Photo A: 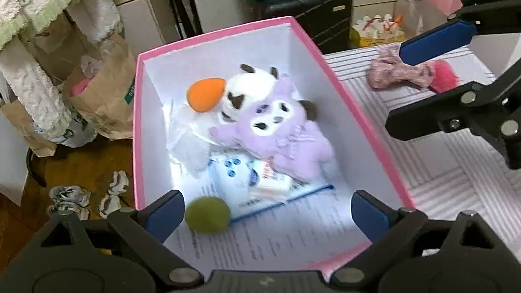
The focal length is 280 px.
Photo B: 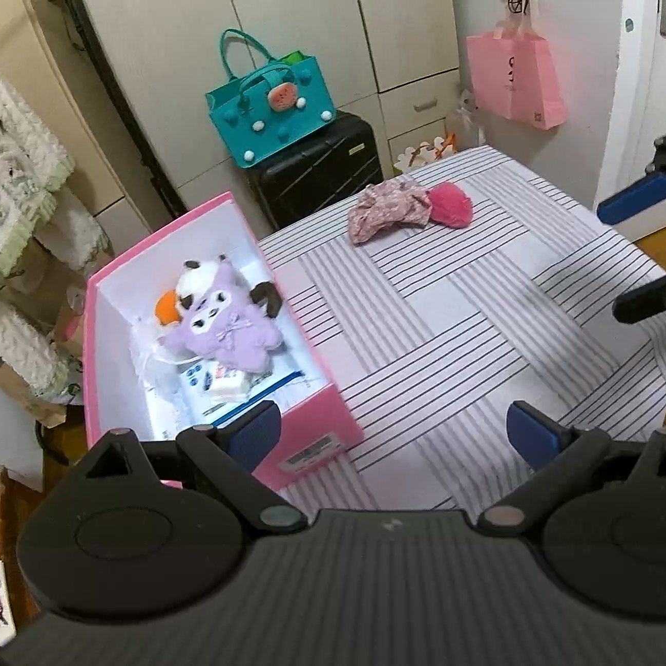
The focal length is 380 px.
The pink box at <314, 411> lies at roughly 23.0 cm from the camera.
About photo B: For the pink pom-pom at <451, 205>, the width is 4.9 cm.
